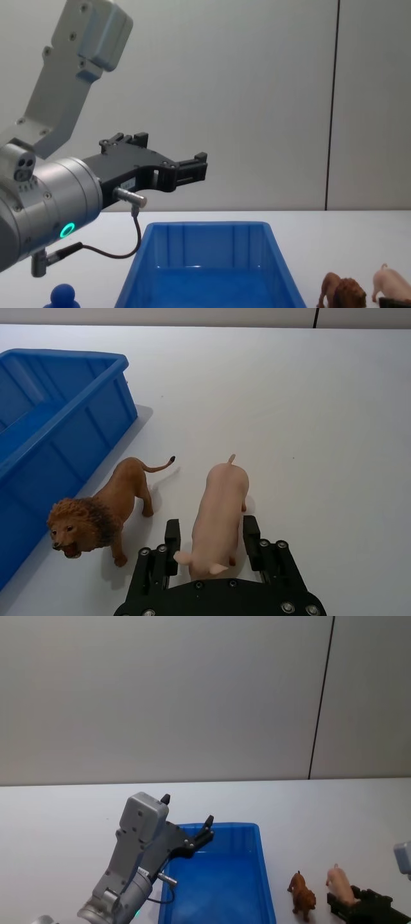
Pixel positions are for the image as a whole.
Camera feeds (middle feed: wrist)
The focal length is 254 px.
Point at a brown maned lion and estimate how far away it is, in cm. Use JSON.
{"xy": [102, 513], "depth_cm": 15.0}
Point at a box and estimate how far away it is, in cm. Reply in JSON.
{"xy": [65, 437], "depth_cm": 20.8}
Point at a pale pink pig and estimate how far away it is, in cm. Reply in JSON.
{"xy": [218, 513], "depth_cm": 16.1}
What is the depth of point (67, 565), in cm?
19.2
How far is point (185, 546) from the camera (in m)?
0.193
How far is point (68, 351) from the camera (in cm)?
28.8
